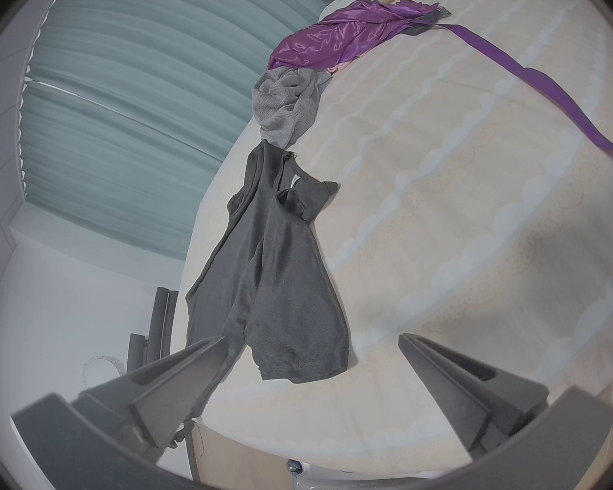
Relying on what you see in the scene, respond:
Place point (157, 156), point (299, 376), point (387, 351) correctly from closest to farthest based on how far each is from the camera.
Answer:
point (387, 351), point (299, 376), point (157, 156)

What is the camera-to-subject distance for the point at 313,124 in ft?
1.020

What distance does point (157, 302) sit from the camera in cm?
182.0

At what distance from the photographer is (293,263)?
0.212 meters

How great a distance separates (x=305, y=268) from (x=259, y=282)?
0.091 m

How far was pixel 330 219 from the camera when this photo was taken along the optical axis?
20.0 cm

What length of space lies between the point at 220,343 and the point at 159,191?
2161 mm

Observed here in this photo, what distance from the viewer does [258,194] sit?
363mm

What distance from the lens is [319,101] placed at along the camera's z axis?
0.332 metres

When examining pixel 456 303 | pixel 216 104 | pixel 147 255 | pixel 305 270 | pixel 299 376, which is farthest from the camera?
pixel 147 255

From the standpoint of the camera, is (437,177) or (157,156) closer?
(437,177)

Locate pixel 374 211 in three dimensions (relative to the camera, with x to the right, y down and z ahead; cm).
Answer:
(6.0, -3.0, 16.0)

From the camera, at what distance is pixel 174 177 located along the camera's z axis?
1.521 m

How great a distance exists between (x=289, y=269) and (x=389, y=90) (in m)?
0.264

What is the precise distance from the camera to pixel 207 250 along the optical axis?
601mm

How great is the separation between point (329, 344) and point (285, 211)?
0.544 feet

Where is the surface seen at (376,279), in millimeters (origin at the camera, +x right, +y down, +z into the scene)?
(54, 27, 139)

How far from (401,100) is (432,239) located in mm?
173

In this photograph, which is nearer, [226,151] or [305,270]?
[305,270]

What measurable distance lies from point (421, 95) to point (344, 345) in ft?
0.852

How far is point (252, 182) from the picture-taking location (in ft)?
1.288

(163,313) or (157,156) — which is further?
(163,313)

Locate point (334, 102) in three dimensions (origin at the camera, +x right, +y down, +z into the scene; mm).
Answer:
(49, -254, 282)
